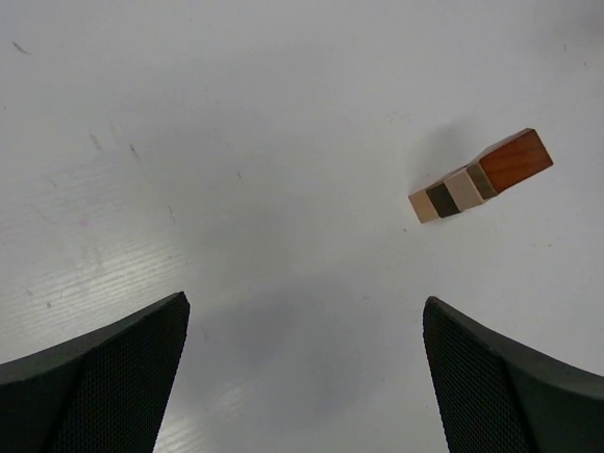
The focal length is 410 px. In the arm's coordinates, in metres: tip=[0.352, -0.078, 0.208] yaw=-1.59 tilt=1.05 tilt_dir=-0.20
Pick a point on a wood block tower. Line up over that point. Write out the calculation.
Wood block tower: pixel (480, 178)
Where the gripper would land: (240, 306)
Offset right in the image ≈ 0.165 m
Offset up in the image ≈ 0.098 m
Image right, in the arm's axes = (cos(yaw), sin(yaw)) = (cos(-1.59), sin(-1.59)) = (-0.019, -1.000)
Image up, in the arm's axes = (-sin(yaw), cos(yaw)) = (1.000, -0.019)
Move = offset right × image right + offset up × image up = 0.165 × (-0.019, -1.000) + 0.098 × (1.000, -0.019) = (0.095, -0.167) m
Goal = tip + move = (0.352, -0.078) + (0.095, -0.167) = (0.447, -0.245) m
Distance to move = √(0.095² + (-0.167)²) = 0.192 m
Already lined up (within 0.02 m)? 0.192 ≥ 0.02, so no
